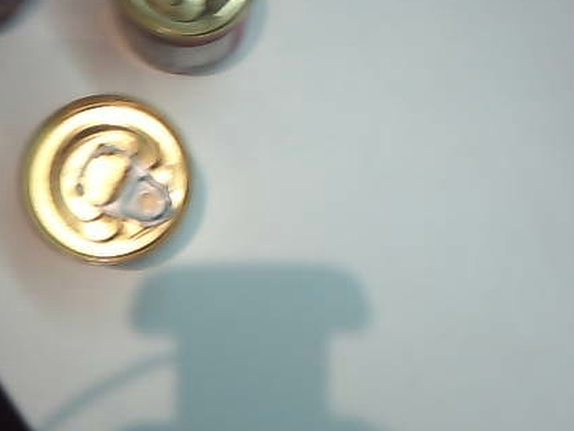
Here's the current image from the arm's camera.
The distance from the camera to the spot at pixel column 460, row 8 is 26.5 cm.
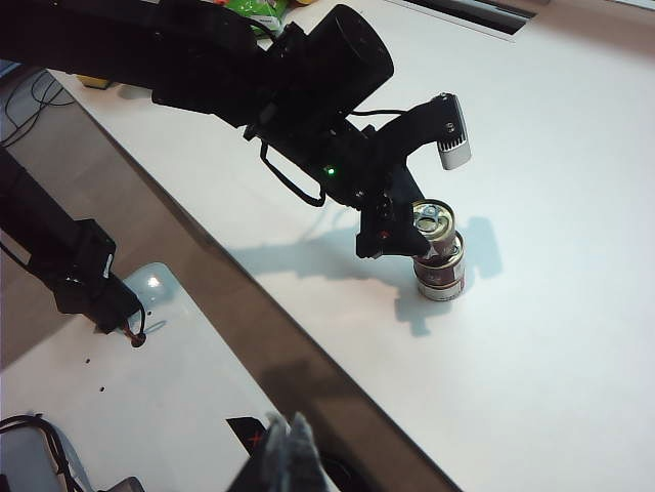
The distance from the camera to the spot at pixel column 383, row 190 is 39.8 cm.
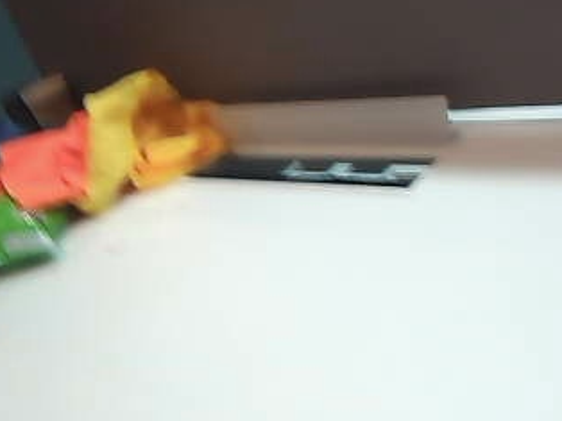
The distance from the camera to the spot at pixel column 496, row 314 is 60.5 cm.
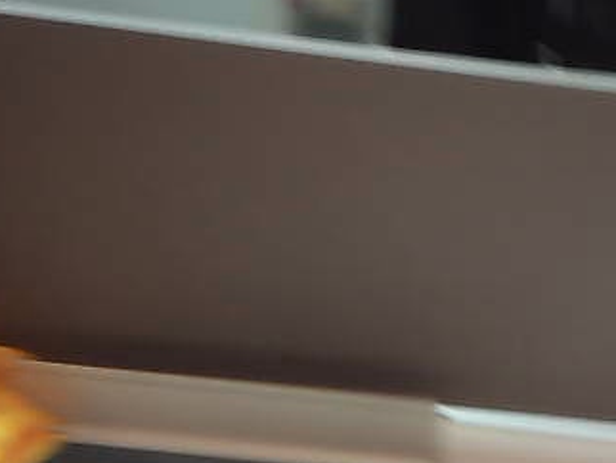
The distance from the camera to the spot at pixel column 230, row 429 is 79.1 cm.
